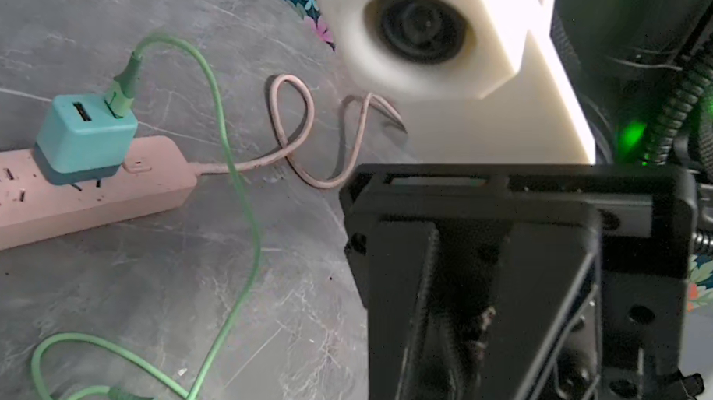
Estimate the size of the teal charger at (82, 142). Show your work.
Real size ≈ 5.3 cm
Edge pixels: (66, 184), (102, 95)
Size in pixels = sqrt((102 - 66)^2 + (184 - 95)^2) = 96 px
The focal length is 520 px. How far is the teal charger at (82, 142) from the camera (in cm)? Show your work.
Depth = focal length * real size / size in pixels = 520 * 5.3 / 96 = 28.7 cm
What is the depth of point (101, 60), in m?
0.420
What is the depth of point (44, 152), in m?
0.289
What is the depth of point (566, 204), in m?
0.130
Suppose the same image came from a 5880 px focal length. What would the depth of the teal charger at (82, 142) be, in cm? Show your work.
Depth = focal length * real size / size in pixels = 5880 * 5.3 / 96 = 324.6 cm
